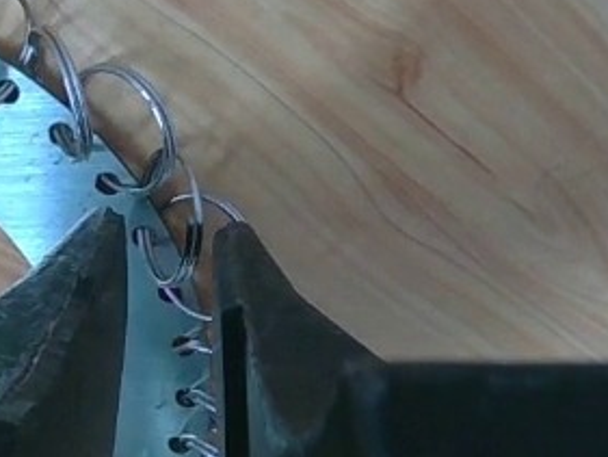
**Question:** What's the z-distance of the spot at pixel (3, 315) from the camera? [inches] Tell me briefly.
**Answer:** The depth of the spot at pixel (3, 315) is 4.0 inches.

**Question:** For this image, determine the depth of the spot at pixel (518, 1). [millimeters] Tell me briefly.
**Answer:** The spot at pixel (518, 1) lies at roughly 141 millimeters from the camera.

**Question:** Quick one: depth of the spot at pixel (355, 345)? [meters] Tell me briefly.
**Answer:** The spot at pixel (355, 345) has a depth from the camera of 0.095 meters.

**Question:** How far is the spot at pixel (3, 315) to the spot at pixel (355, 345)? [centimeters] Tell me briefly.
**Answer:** Straight-line distance, the spot at pixel (3, 315) to the spot at pixel (355, 345): 3.9 centimeters.

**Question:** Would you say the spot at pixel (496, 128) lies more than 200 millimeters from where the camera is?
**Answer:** Nope

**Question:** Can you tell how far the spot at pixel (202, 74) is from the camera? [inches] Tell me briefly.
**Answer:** The z-distance from the camera to the spot at pixel (202, 74) is 5.9 inches.

